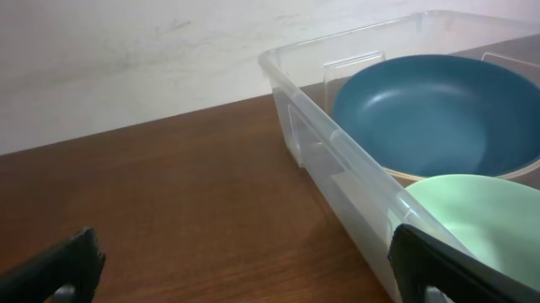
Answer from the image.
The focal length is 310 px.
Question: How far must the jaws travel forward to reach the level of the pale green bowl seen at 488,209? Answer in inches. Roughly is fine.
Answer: 4

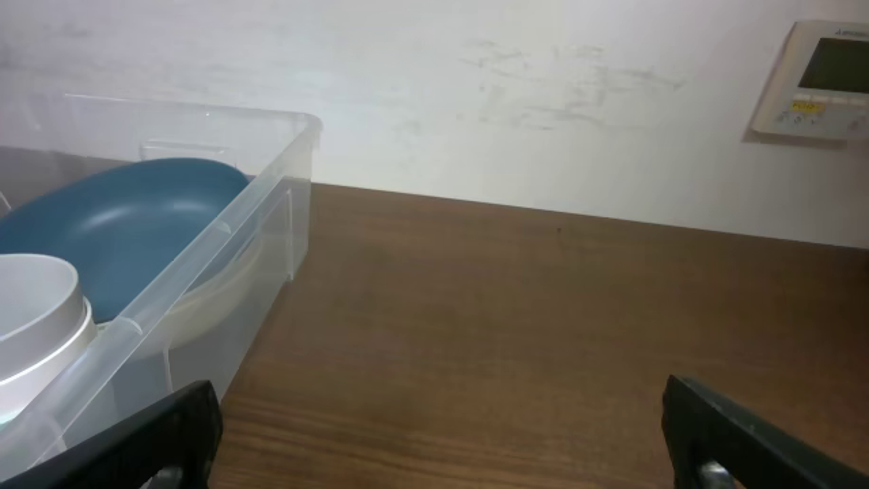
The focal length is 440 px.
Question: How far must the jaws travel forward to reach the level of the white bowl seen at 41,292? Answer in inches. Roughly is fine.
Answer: 4

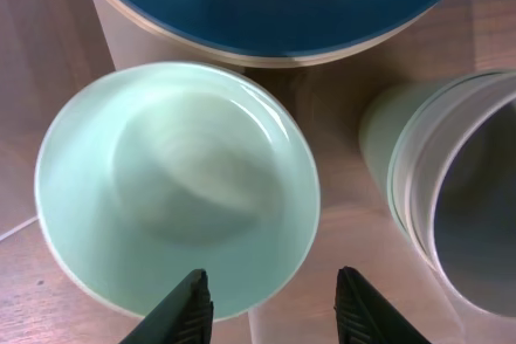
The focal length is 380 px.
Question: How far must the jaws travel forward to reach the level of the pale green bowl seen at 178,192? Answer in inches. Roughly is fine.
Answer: 5

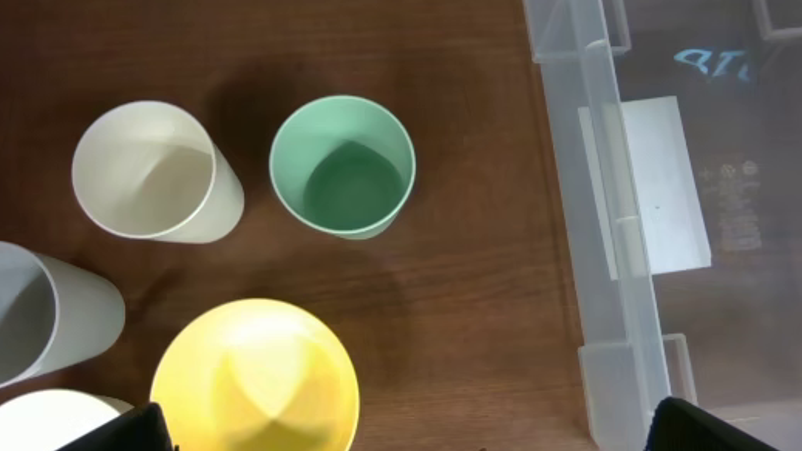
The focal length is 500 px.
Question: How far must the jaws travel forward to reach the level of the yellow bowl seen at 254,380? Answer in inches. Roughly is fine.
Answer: 7

